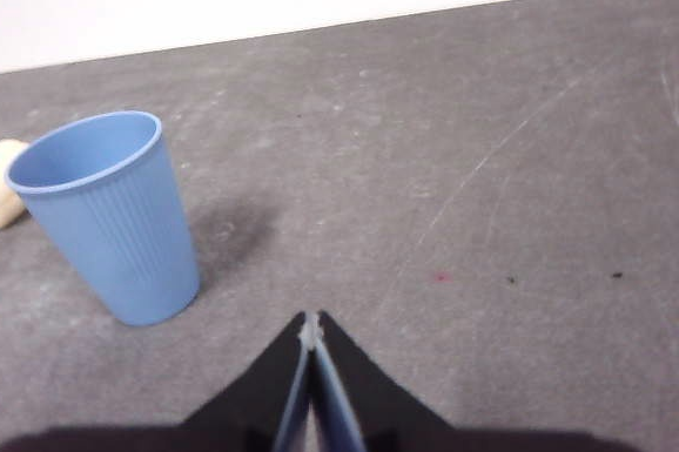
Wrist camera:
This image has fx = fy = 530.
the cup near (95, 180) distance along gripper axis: 120 millimeters
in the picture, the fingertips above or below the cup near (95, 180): Below
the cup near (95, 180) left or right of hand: Left
